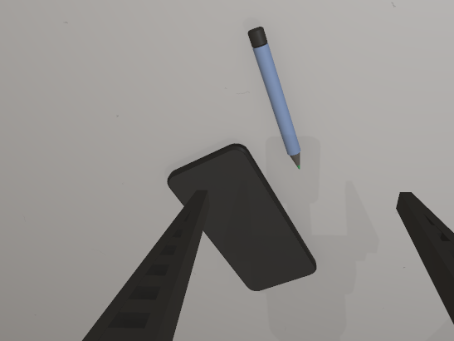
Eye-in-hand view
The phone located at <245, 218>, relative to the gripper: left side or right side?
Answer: From what I can see, left.
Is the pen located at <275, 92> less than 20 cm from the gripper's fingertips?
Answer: yes
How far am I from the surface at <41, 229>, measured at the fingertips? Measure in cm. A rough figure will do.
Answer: 27 cm in a straight line.
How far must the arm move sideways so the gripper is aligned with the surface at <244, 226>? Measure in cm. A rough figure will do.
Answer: Maybe 3 cm to the left.
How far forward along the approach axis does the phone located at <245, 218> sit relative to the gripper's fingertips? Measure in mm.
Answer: 104 mm more.
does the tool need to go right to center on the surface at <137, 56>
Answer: no
